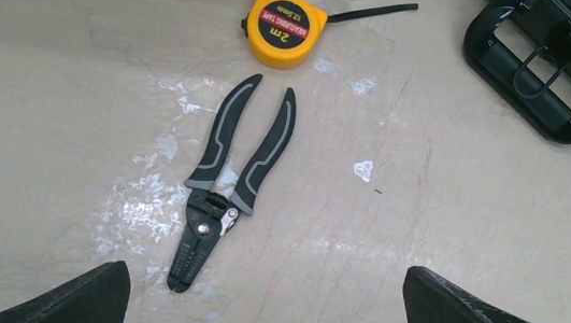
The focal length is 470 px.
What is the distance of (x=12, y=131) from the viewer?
350 mm

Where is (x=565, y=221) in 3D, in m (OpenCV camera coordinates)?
(0.238, 0.051, 0.387)

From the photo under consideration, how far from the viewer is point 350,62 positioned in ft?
1.284

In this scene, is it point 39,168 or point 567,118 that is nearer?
point 39,168

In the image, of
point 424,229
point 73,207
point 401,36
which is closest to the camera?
point 73,207

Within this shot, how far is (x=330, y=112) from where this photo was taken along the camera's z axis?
38.1 centimetres

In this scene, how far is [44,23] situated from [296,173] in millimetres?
229

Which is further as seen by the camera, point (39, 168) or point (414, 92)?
point (414, 92)

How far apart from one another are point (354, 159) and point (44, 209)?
0.240m

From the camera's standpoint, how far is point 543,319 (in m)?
0.369

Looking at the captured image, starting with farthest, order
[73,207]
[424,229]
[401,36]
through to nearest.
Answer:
[401,36] > [424,229] > [73,207]

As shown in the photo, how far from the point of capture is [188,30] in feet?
1.248

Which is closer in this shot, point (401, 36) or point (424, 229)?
point (424, 229)

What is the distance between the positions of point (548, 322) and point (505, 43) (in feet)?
0.785

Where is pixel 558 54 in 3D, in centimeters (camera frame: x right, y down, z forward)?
(22.3, -8.7, 38.1)

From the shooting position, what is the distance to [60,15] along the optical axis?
0.371m

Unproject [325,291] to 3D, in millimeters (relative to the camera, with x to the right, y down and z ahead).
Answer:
(31, 101, 354)

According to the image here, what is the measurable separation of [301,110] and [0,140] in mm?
230

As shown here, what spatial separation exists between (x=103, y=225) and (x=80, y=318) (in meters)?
0.251

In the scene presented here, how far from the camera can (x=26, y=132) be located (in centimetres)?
35.1

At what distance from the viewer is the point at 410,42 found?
40.1 cm

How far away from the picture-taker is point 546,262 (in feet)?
1.243

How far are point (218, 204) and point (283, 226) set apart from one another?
53mm
